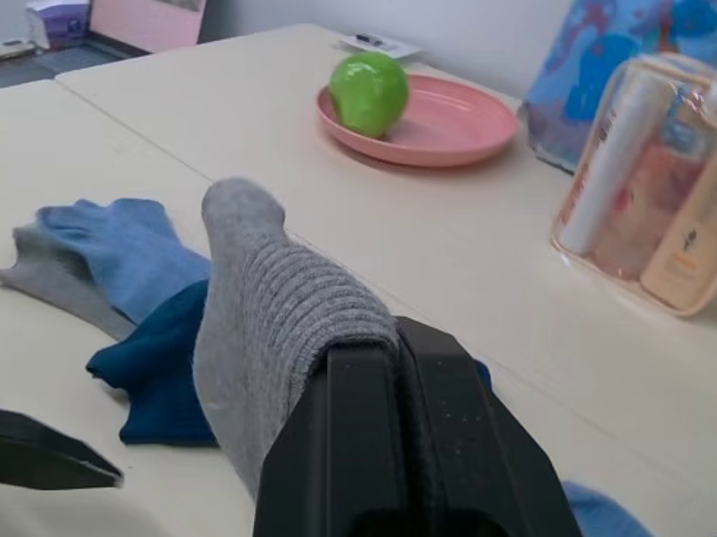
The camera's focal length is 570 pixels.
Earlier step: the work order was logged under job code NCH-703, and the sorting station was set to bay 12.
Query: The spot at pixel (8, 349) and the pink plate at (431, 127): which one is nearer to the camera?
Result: spot at pixel (8, 349)
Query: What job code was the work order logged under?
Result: NCH-703
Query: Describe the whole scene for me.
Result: A dark gripper holds up a grey sock with a ribbed cuff above a pale tabletop, with more socks in blue and grey lying nearby. Further back are a pink plate with a shiny green fruit on it, a clear pouch of bottles and a blue patterned bag. Part of a pink panel and a small purple and white box can be seen at the far edge.
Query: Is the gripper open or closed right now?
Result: The gripper looks closed, with its dark jaws pinching a piece of fabric.
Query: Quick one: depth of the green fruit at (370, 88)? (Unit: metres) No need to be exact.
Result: 0.51
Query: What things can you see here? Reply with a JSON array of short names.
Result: ["grey sock", "blue socks", "pink plate", "green fruit", "clear pouch with bottles", "blue patterned bag", "pale table", "pink panel", "purple and white box", "black gripper"]
